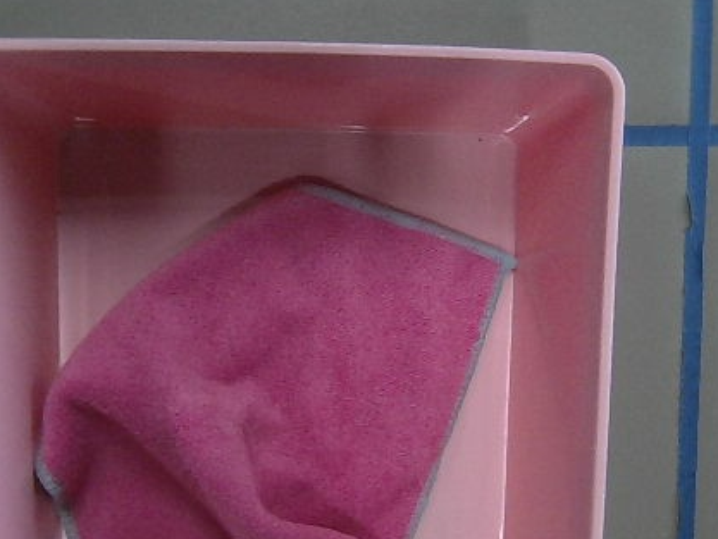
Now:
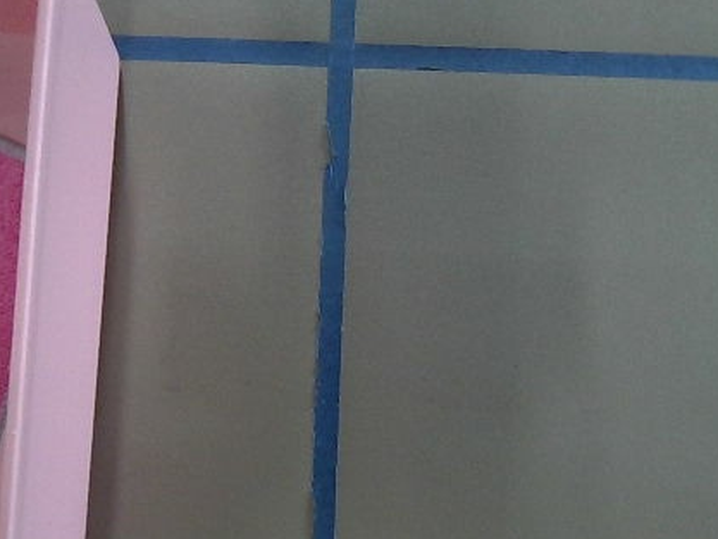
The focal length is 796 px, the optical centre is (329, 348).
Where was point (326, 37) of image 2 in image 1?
[685, 119]
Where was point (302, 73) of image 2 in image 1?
[666, 152]
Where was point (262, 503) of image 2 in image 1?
[645, 499]
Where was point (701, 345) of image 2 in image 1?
out of view
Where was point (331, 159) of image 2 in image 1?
[693, 224]
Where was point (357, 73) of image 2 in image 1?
[711, 150]
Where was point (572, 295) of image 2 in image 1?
out of view
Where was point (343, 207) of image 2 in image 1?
[703, 263]
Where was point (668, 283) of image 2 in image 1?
out of view
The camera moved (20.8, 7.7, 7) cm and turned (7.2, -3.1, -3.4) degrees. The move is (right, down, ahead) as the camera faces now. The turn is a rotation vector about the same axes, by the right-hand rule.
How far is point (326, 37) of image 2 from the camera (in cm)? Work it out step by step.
In image 1: (685, 119)
Lens distortion: small
With the camera's turn undone = (685, 119) rotated by (-7.2, 3.1, 3.4) degrees = (738, 242)
Parallax in x = 738 - 326 = 412 px
Pixels from centre = 738 - 329 = 409 px
Depth = (focal length * move right - pixels from centre * move ahead) / parallax = (796 * 20.8 - 409 * 7) / 412 = (16556.8 - 2863) / 412 = 13693.8 / 412 = 33.2 cm
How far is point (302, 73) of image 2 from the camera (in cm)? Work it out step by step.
In image 1: (666, 152)
Lens distortion: small
With the camera's turn undone = (666, 152) rotated by (-7.2, 3.1, 3.4) degrees = (718, 273)
Parallax in x = 718 - 302 = 416 px
Pixels from centre = 718 - 329 = 389 px
Depth = (focal length * move right - pixels from centre * move ahead) / parallax = (796 * 20.8 - 389 * 7) / 416 = (16556.8 - 2723) / 416 = 13833.8 / 416 = 33.3 cm
